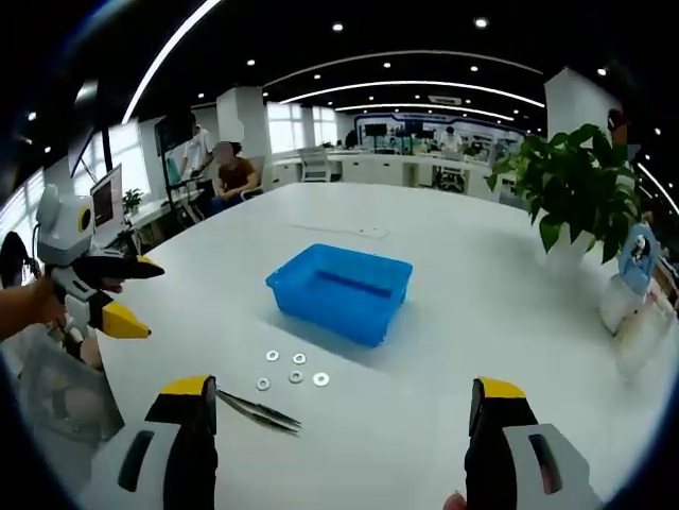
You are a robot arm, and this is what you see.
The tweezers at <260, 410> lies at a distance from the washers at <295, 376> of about 2 inches.
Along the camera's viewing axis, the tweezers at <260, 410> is 7 inches out.
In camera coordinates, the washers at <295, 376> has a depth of 9 inches.
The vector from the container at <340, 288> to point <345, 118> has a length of 242 inches.
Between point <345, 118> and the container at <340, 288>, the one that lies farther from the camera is point <345, 118>.
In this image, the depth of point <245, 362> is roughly 9 inches.
